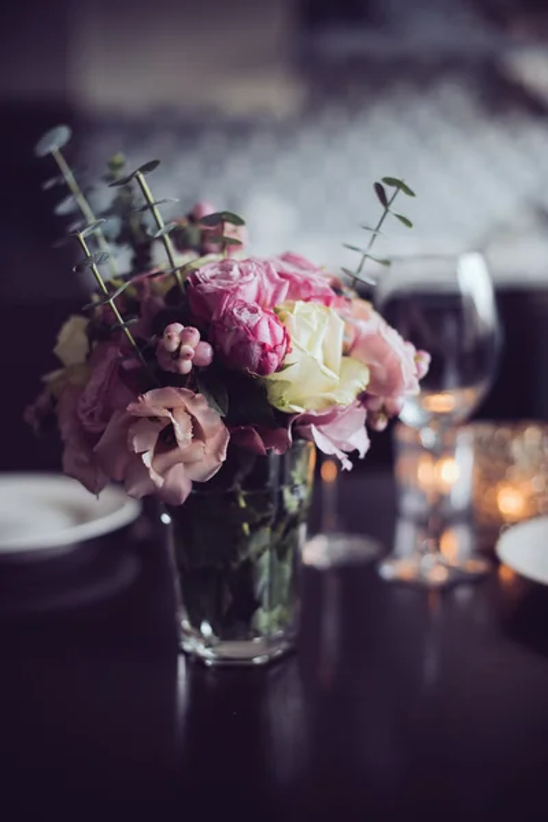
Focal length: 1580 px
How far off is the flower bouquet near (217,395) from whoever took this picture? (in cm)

Estimated at 82.1 cm.

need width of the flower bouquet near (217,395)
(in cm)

21.5 cm wide.

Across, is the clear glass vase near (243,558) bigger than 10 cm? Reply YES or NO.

NO.

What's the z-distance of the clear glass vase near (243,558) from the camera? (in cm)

I'd estimate 88.8 cm.

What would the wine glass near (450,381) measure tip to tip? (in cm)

About 22.5 cm, I think.

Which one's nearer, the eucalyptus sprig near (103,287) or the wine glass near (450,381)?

Should be the eucalyptus sprig.

